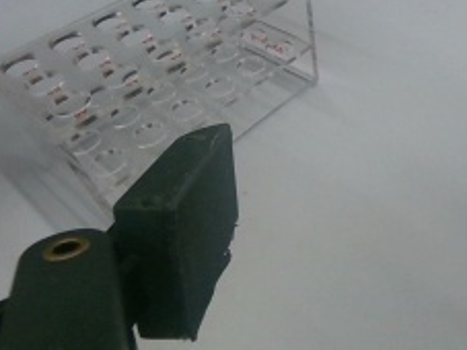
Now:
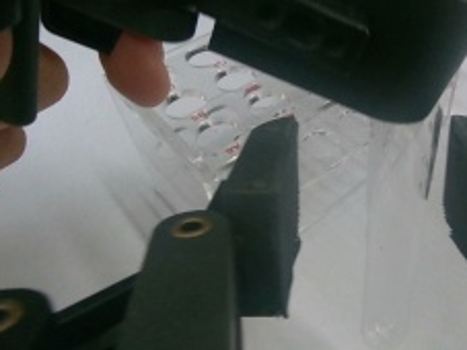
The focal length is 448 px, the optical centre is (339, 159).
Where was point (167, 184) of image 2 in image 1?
[62, 165]
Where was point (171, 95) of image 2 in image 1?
[34, 78]
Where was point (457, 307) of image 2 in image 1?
[312, 233]
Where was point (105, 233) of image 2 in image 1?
[3, 214]
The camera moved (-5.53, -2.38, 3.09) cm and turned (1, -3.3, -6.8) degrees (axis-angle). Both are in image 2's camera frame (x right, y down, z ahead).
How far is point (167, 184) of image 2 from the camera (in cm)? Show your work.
Same point in image 1: (62, 165)
Lens distortion: small
Corrected for the turn = (62, 165) rotated by (-1, 3.3, 6.8) degrees = (97, 142)
Parallax in x = 97 - 167 = -70 px
Pixels from centre = 97 - 339 = -242 px
Depth = (focal length * move right - pixels from centre * move ahead) / parallax = (448 * (-5.53) - (-242) * 3.09) / (-70) = (-2477.44 - (-747.78)) / (-70) = -1729.66 / (-70) = 24.7 cm
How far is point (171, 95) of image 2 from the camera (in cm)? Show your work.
Same point in image 1: (34, 78)
Lens distortion: small
Corrected for the turn = (34, 78) rotated by (-1, 3.3, 6.8) degrees = (82, 56)
Parallax in x = 82 - 171 = -89 px
Pixels from centre = 82 - 339 = -257 px
Depth = (focal length * move right - pixels from centre * move ahead) / parallax = (448 * (-5.53) - (-257) * 3.09) / (-89) = (-2477.44 - (-794.13)) / (-89) = -1683.31 / (-89) = 18.9 cm
